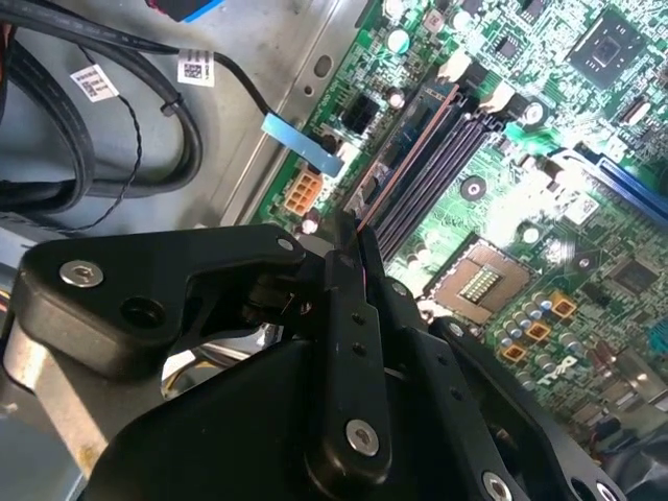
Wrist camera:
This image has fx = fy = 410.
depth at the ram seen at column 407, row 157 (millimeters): 176
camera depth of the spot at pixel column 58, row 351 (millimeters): 66
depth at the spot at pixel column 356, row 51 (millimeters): 163
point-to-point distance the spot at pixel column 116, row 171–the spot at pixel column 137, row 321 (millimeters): 156
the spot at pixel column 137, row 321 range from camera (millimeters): 69
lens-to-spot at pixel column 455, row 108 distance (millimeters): 167
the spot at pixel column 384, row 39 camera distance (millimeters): 160
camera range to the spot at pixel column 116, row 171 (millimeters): 198
